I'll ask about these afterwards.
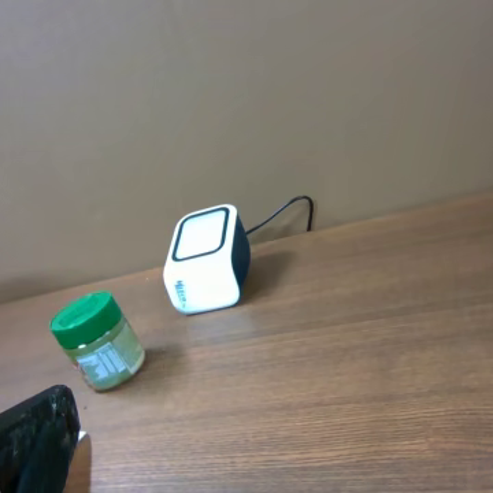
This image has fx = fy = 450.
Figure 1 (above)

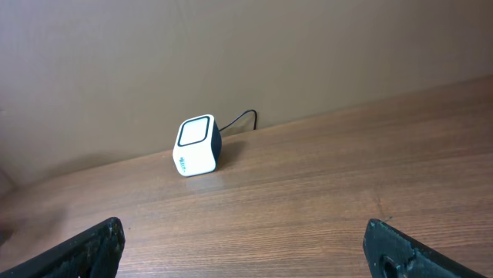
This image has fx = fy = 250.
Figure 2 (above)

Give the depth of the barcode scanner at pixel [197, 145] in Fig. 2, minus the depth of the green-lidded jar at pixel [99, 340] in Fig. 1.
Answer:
8.2 cm
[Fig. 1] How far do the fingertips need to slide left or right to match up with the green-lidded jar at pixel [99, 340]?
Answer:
left: 18.9 cm
